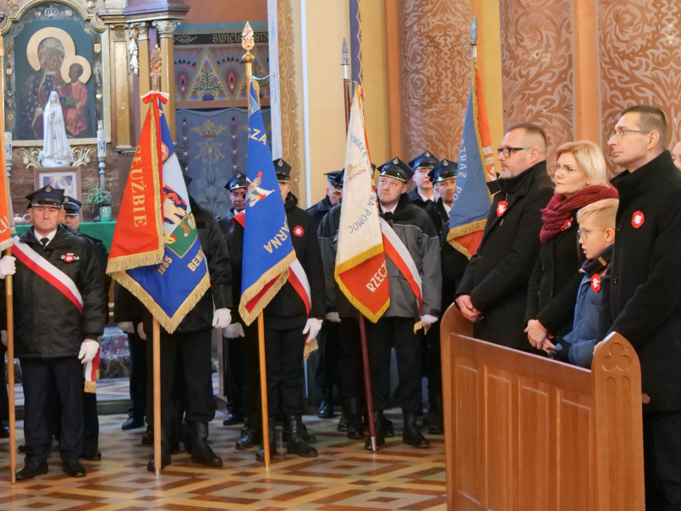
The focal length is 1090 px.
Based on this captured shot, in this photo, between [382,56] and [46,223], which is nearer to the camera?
[46,223]

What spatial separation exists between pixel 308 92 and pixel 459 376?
18.2 ft

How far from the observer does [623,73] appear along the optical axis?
564 centimetres

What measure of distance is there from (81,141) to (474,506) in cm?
1205

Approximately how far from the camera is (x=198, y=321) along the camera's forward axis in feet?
23.1

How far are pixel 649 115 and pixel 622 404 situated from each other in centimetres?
111

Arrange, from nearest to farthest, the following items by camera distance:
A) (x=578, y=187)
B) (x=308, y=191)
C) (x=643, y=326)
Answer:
(x=643, y=326)
(x=578, y=187)
(x=308, y=191)

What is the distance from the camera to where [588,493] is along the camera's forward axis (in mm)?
3629

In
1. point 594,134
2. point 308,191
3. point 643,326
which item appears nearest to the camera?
point 643,326

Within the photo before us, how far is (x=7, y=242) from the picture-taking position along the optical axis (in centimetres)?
670

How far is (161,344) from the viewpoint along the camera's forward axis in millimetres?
7099

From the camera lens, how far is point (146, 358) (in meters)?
7.31

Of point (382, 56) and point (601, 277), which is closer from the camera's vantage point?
point (601, 277)

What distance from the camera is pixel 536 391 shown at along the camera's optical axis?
402cm

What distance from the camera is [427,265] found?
7457mm

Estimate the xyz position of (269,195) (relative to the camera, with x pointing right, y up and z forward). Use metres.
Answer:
(-0.46, 0.39, 7.08)

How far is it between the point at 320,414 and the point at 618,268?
503 cm

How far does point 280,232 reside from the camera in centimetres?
704

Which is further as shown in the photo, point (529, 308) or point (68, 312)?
point (68, 312)

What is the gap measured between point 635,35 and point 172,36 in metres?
10.9

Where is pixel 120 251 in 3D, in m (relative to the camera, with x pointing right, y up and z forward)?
(-1.38, 0.02, 6.80)

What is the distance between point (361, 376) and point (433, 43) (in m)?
3.07

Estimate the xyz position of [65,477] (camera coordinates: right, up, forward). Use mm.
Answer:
(-1716, -1386, 6762)
